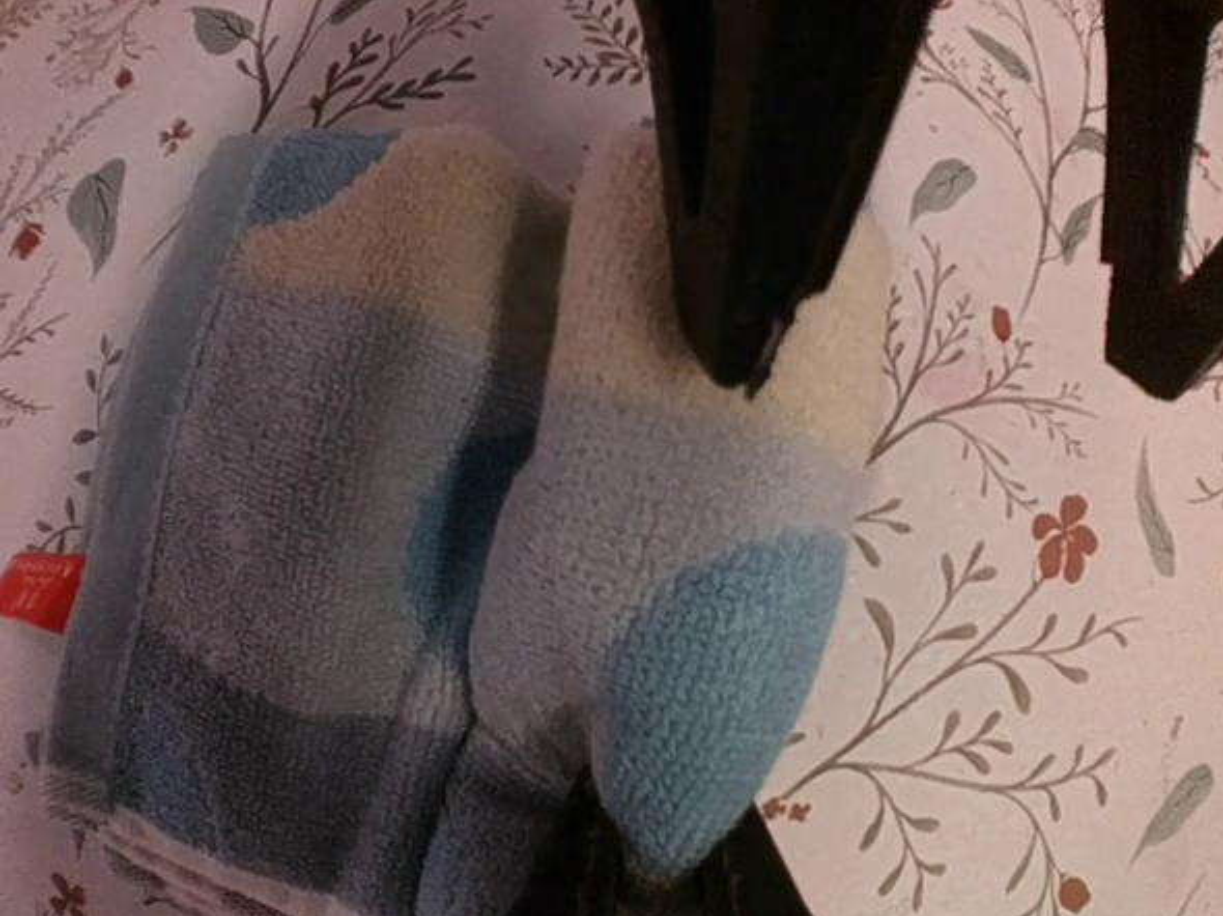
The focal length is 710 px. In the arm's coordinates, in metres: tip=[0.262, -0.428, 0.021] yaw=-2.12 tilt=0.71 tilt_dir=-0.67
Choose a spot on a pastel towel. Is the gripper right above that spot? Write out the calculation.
Pastel towel: at (670, 558)
Where the gripper would land: (648, 766)
Offset right in the image ≈ -0.001 m
Offset up in the image ≈ 0.033 m
Image right, in the arm's axes = (cos(yaw), sin(yaw)) = (cos(-2.12), sin(-2.12)) = (-0.522, -0.853)
Image up, in the arm's axes = (-sin(yaw), cos(yaw)) = (0.853, -0.522)
Move = offset right × image right + offset up × image up = -0.001 × (-0.522, -0.853) + 0.033 × (0.853, -0.522) = (0.029, -0.016) m
Target = tip + move = (0.262, -0.428) + (0.029, -0.016) = (0.291, -0.444) m
Distance to move = √(0.029² + (-0.016)²) = 0.033 m
Lined up (within 0.02 m)? 0.033 ≥ 0.02, so no
